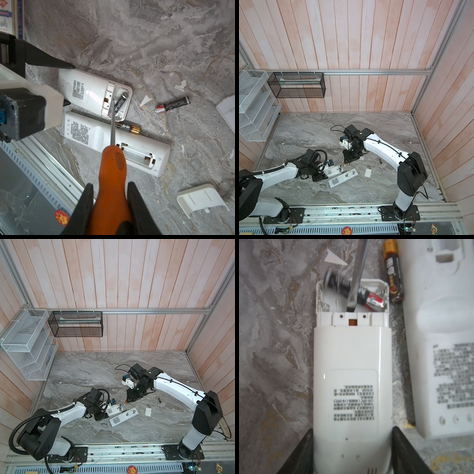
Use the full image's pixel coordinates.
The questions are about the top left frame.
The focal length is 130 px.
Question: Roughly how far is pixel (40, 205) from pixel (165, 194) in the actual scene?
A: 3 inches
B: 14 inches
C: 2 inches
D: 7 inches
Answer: B

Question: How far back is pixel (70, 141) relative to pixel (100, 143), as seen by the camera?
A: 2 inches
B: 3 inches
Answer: A

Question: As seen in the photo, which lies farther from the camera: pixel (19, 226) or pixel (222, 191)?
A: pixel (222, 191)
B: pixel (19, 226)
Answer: B

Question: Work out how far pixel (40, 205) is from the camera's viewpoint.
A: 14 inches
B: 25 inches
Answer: A

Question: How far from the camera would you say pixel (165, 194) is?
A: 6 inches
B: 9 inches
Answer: B

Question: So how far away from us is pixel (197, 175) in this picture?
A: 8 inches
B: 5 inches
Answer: A

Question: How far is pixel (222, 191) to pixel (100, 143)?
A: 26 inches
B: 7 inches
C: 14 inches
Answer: B

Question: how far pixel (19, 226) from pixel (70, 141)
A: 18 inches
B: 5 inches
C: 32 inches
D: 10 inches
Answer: A

